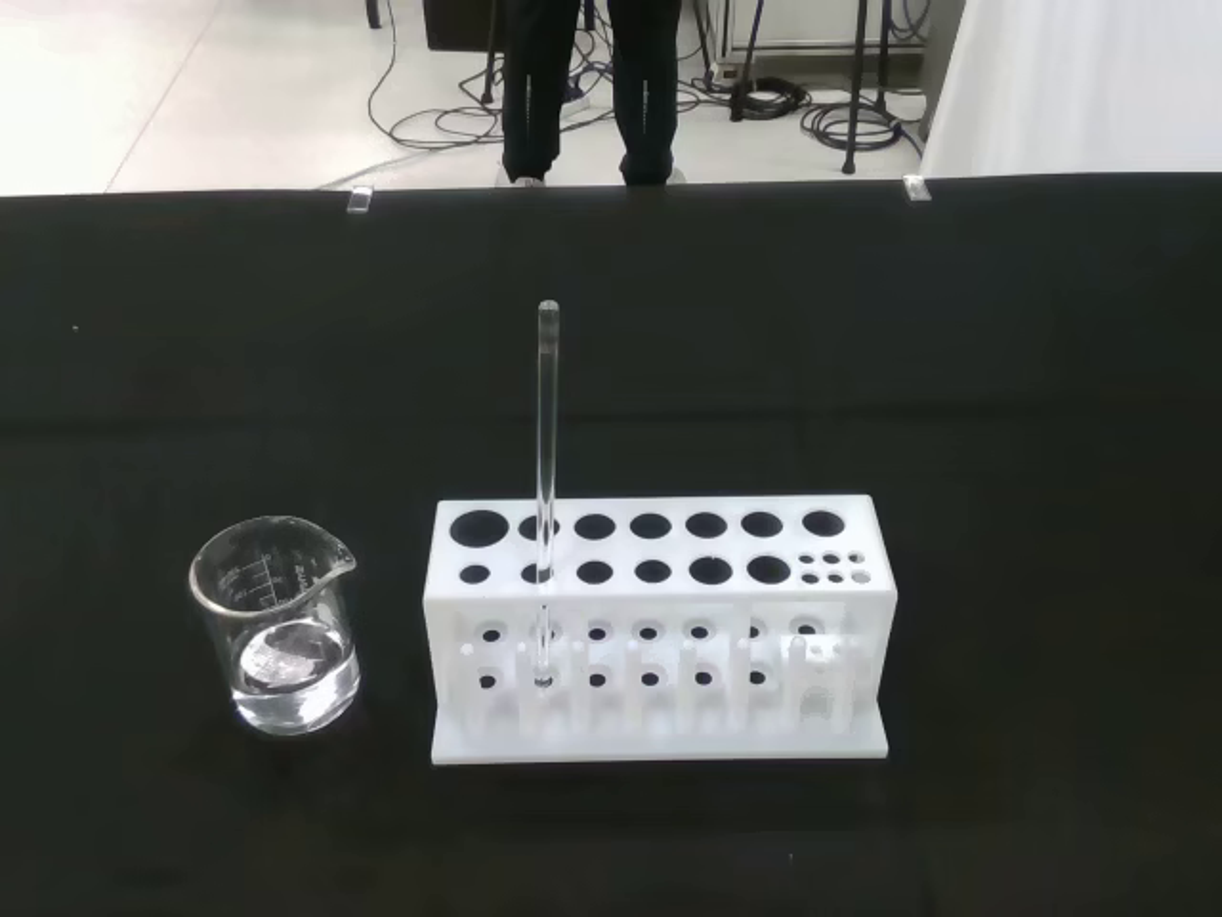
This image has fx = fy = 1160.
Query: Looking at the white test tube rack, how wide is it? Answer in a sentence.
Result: The white test tube rack has a width of 13.2 centimeters.
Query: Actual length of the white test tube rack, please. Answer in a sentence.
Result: End to end, the white test tube rack spans about 22.7 centimeters.
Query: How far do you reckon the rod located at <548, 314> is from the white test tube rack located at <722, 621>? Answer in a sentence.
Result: Taking depth into account, the rod located at <548, 314> and the white test tube rack located at <722, 621> are 19.1 centimeters apart.
